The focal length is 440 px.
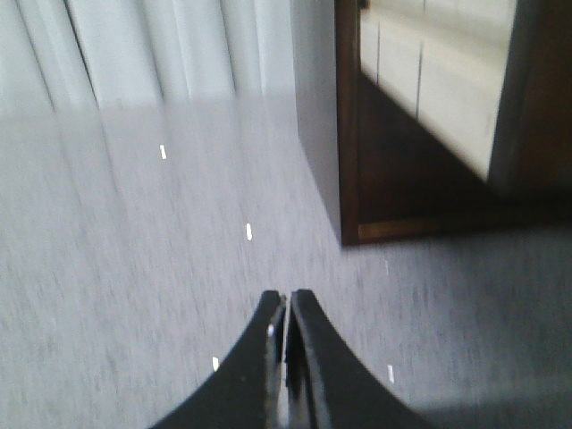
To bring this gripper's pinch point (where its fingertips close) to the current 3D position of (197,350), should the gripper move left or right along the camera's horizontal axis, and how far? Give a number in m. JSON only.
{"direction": "left", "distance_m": 0.044}

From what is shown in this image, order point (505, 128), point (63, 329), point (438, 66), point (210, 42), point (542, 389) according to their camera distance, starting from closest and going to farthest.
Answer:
point (505, 128) → point (438, 66) → point (542, 389) → point (63, 329) → point (210, 42)

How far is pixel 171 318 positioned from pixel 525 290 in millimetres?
197

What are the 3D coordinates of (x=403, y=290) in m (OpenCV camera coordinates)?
(0.068, 0.054, 0.255)

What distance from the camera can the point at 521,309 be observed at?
234 millimetres

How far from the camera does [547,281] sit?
25.2cm

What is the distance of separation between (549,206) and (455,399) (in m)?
0.166

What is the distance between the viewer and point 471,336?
21.9cm

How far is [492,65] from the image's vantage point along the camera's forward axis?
118 millimetres

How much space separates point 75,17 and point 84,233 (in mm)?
466

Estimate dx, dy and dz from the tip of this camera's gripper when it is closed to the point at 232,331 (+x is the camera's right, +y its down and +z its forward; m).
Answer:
(-0.028, 0.039, 0.119)

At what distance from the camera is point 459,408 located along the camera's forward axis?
19.3cm

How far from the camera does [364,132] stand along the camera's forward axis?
0.264 metres

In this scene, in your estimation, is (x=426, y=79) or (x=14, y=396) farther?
(x=14, y=396)

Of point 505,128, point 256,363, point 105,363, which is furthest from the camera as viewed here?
point 105,363

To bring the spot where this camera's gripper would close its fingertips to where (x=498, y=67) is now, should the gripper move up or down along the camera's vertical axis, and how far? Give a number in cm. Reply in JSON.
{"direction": "up", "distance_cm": 6.7}

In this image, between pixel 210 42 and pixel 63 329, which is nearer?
pixel 63 329

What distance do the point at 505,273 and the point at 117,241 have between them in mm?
264

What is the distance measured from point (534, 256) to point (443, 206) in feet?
0.197

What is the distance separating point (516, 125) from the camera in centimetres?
11.4

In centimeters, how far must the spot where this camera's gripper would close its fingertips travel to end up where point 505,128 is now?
7.7

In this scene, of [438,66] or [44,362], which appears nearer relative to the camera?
[438,66]

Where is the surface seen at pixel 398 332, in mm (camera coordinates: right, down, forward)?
(57, 69, 225)

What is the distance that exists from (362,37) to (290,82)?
51.3cm

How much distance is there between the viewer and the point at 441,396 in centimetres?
19.3

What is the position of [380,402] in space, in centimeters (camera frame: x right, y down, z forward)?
(1.4, 3.1, 6.8)

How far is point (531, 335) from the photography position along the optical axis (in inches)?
8.56
